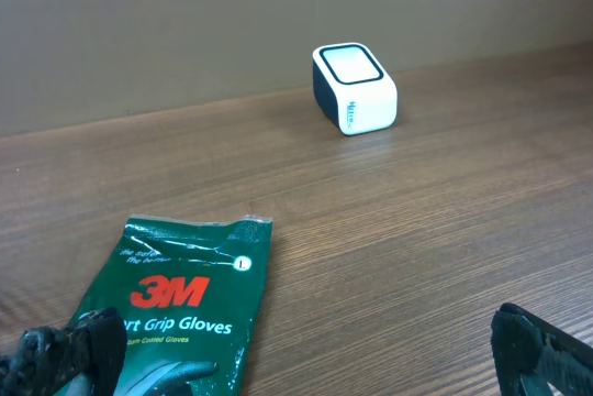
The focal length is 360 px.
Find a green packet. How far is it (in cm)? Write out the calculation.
Position in the image: (181, 276)
Endpoints: (80, 305), (258, 307)
Size in the image = sqrt((258 - 80)^2 + (307 - 305)^2) = 178 px
Real size: about 13.4 cm
Distance = focal length * real size / size in the image = 360 * 13.4 / 178 = 27.1 cm
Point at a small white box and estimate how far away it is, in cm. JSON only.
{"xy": [355, 88], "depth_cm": 46.1}
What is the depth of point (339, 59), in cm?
49.1
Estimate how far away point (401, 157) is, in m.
0.441
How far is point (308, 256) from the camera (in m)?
0.316
